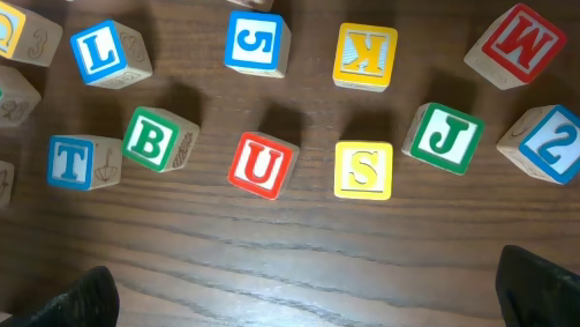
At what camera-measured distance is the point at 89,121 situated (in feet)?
0.835

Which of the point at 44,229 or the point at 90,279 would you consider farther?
the point at 44,229

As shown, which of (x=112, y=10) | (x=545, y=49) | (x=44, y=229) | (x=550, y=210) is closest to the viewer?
(x=545, y=49)

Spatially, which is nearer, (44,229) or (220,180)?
(220,180)

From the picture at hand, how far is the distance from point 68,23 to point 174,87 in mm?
88

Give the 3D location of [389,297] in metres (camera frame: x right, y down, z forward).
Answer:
(0.061, 0.082, 0.232)

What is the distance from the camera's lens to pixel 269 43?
20.0cm

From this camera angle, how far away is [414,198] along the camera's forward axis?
0.224 meters

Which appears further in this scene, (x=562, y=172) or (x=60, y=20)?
(x=60, y=20)

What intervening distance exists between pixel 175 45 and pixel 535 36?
20.4 centimetres

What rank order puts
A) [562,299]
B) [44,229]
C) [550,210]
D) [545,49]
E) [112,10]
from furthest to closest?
[44,229] > [112,10] > [550,210] > [545,49] > [562,299]

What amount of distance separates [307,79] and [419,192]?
3.78 inches

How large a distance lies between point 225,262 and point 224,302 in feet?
0.087

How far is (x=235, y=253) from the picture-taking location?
0.805 ft

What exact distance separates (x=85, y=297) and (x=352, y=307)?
0.605 feet

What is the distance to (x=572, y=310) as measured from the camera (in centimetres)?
6.9

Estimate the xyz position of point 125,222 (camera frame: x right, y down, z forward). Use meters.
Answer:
(-0.112, 0.040, 0.256)

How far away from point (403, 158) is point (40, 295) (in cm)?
27.0

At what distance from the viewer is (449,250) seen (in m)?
0.224

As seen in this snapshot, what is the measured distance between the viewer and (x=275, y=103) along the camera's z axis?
0.764ft

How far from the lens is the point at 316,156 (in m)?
0.232

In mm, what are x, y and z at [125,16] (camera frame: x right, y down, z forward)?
(-109, -97, 244)

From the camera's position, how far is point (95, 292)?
87 mm
